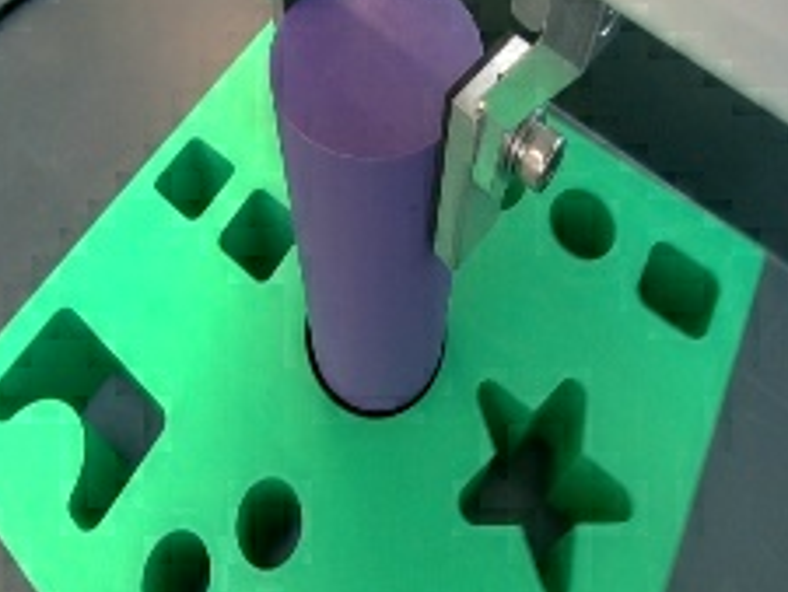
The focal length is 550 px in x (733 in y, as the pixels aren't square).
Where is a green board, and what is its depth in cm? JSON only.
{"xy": [600, 317], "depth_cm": 20.5}
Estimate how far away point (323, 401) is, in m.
0.195
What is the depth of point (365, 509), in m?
0.180
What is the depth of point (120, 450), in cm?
23.9
